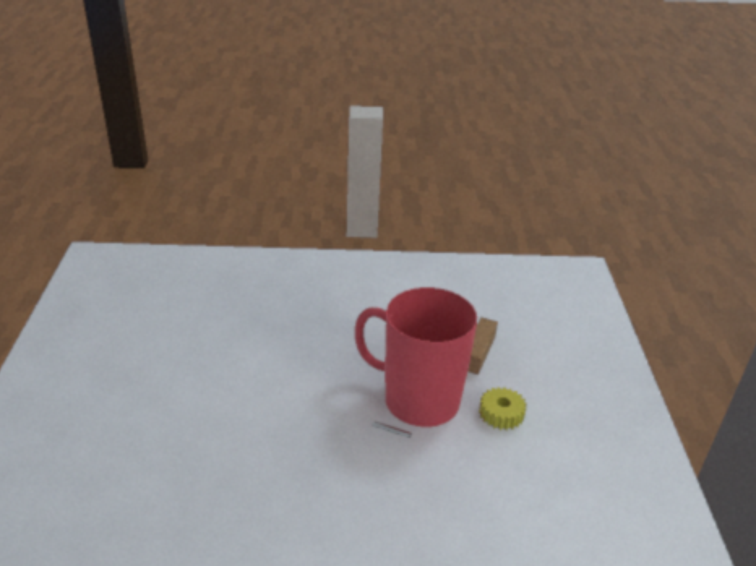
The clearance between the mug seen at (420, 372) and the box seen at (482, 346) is 2.4 centimeters.
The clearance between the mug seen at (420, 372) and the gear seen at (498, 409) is 1.8 centimeters.
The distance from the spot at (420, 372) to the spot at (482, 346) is 13.3 centimeters.
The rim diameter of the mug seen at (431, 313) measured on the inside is 8.2 centimeters.
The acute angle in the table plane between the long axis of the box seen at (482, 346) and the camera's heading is 20 deg.
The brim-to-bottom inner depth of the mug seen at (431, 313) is 10.8 centimeters.
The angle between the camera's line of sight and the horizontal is 36 deg.
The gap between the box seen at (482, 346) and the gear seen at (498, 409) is 3.5 centimeters.
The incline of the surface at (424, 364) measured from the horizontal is 89 deg.
